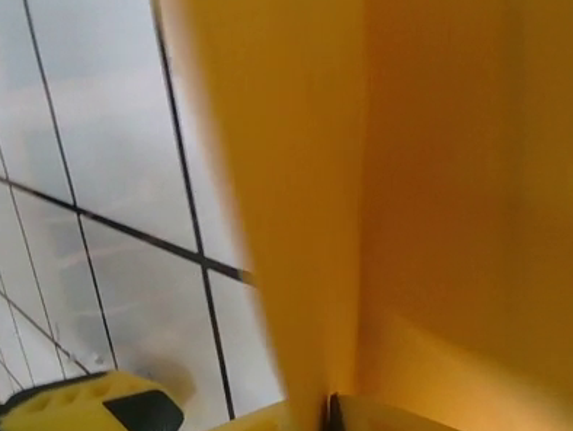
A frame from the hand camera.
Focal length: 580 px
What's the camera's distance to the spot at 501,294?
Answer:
93 mm or so.
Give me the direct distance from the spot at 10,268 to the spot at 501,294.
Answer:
It comes to 366 mm.
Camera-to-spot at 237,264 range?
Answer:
Roughly 157 mm.
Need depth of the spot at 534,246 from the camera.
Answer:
The spot at 534,246 sits about 86 mm away.
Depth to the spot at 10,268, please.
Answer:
Close to 387 mm.
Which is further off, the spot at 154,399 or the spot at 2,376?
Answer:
The farther one is the spot at 2,376.
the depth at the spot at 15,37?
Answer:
Looks like 242 mm.
